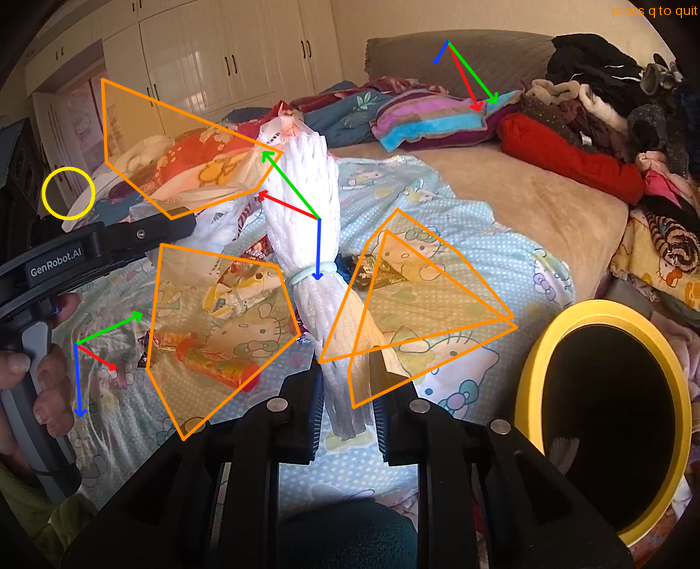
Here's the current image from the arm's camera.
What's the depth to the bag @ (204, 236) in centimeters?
Looks like 15.3cm.
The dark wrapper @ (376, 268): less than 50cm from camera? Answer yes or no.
yes
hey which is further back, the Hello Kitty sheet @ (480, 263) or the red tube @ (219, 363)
The Hello Kitty sheet is deeper.
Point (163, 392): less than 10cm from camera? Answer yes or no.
no
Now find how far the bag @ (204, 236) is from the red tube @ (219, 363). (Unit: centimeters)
12.4cm or so.
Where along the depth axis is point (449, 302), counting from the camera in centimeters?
That's 27.5cm.
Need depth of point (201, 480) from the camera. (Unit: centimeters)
It's about 4.6cm away.
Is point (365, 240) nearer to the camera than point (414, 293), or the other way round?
That would be point (414, 293).
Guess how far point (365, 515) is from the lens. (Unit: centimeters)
Its depth is about 14.8cm.
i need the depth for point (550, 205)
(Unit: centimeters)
Estimated at 41.5cm.
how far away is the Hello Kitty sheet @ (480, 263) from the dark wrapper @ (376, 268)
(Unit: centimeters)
It comes to 12.9cm.
